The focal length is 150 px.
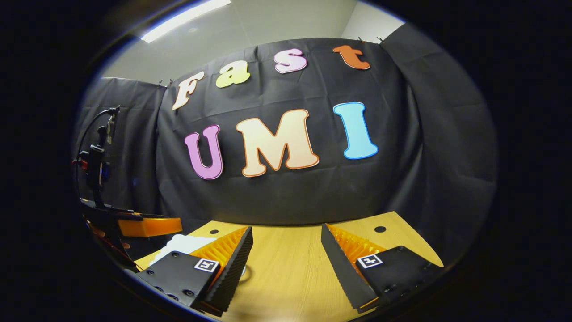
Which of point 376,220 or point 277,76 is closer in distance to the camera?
point 376,220

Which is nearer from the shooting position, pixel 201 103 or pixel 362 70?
pixel 362 70

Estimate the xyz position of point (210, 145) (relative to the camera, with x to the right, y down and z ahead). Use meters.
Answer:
(-0.388, -0.118, 0.653)

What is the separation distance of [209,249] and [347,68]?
0.97 m

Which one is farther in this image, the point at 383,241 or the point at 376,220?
the point at 376,220

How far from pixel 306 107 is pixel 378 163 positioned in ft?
1.49

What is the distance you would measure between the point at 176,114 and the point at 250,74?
23.87 inches

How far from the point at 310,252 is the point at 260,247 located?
21.5 cm

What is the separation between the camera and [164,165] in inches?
29.41

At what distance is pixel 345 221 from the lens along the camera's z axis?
0.63 meters

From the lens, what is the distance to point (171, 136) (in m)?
0.73

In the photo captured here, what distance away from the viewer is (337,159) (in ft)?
1.95

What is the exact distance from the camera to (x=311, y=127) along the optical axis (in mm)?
620

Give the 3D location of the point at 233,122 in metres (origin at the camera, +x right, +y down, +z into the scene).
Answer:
(-0.266, -0.250, 0.667)

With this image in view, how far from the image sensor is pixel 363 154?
571 millimetres

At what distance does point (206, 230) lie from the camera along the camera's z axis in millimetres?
667

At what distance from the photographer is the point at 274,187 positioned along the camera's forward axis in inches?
25.37
